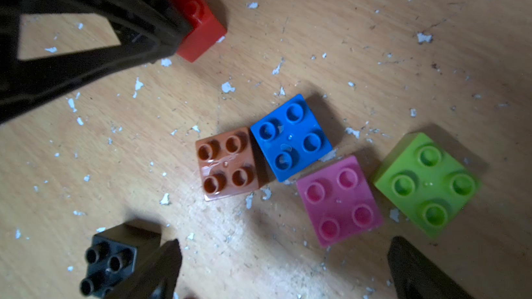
<question>In a photo editor, should I drag the black square located at [108, 262] right or left to bring it horizontally closer to the orange square located at [226, 164]?</question>
<answer>Right</answer>
<question>If a vertical line through the gripper splits the frame and I delete the piece lacking the black square located at [108, 262], is it the right or left piece that gets deleted?</question>
<answer>Right</answer>
<question>Does the green square located at [427, 184] lie within pixel columns 0 to width / 2?</question>
<answer>No</answer>
<question>To line the blue square located at [290, 137] up vertically with the green square located at [427, 184] in the picture, must the blue square located at [290, 137] slide to the right?</question>
<answer>Yes</answer>
